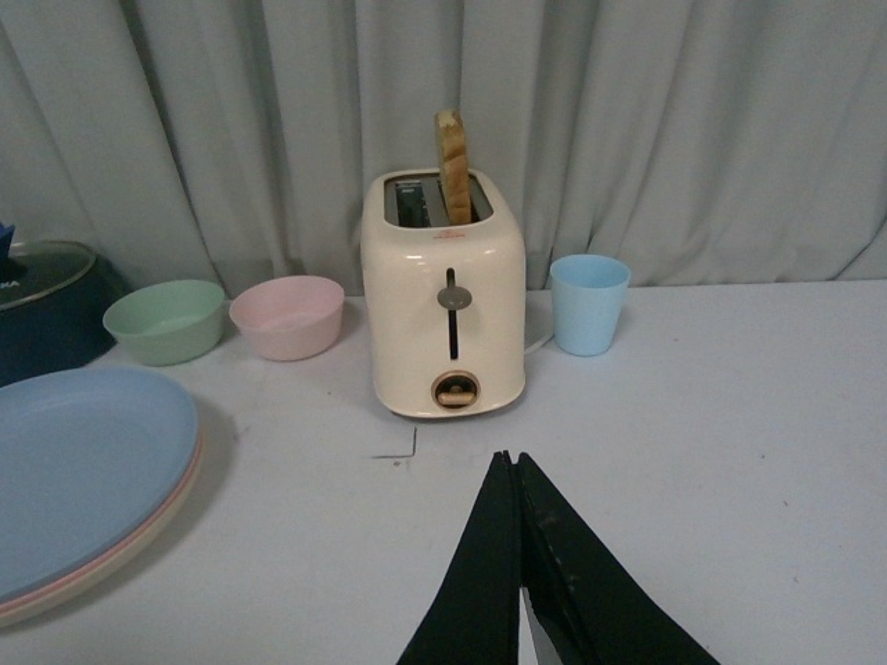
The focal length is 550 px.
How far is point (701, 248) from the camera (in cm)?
62.7
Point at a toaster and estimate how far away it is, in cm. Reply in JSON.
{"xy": [445, 287], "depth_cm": 40.1}
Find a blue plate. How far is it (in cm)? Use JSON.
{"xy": [97, 439], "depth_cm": 45.6}
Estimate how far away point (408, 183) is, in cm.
53.2
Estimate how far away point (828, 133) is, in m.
0.544
